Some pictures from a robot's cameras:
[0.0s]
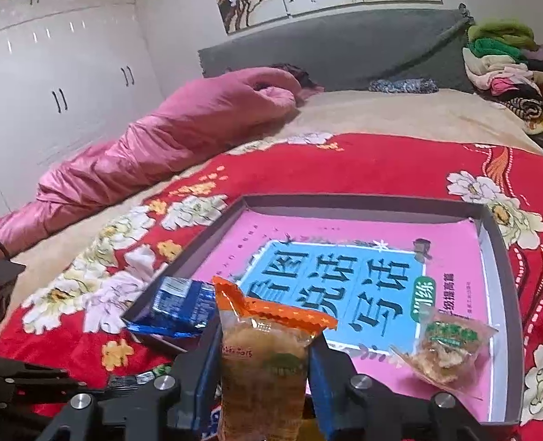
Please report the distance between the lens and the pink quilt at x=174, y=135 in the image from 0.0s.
Around 743 mm
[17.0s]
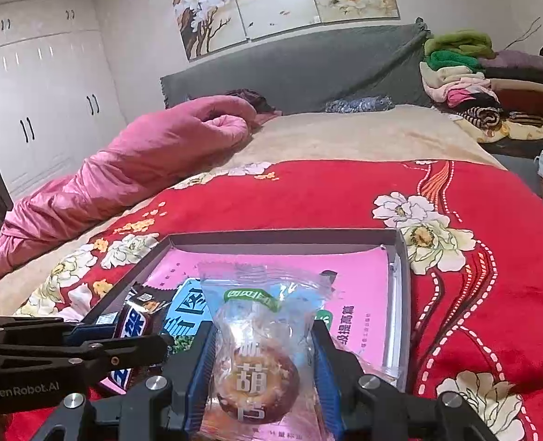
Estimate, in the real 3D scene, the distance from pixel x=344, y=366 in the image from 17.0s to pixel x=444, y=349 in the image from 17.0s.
Around 120 mm
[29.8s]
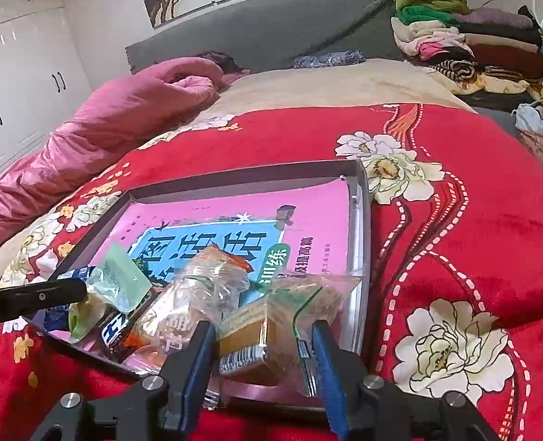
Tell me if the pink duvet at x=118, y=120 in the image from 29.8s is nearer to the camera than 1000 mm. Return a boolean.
True
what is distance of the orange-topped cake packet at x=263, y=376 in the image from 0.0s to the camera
Around 95 mm
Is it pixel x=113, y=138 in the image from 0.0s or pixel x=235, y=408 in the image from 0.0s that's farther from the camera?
Pixel x=113, y=138 in the image from 0.0s
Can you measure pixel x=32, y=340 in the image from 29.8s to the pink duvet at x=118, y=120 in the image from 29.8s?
Around 686 mm
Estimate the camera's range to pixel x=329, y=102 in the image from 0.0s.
Around 1289 mm
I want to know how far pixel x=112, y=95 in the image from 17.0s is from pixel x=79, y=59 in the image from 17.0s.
Around 583 mm
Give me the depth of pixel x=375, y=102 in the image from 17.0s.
Around 1503 mm
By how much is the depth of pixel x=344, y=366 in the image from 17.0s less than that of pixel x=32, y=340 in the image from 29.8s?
103 mm
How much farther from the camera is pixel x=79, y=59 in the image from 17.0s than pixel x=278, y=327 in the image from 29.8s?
1957 mm
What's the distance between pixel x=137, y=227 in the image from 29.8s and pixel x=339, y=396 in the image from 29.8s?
Around 312 mm
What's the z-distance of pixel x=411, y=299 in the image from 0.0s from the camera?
Around 198 mm
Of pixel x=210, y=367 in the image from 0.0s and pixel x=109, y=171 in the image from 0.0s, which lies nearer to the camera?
Pixel x=210, y=367 in the image from 0.0s
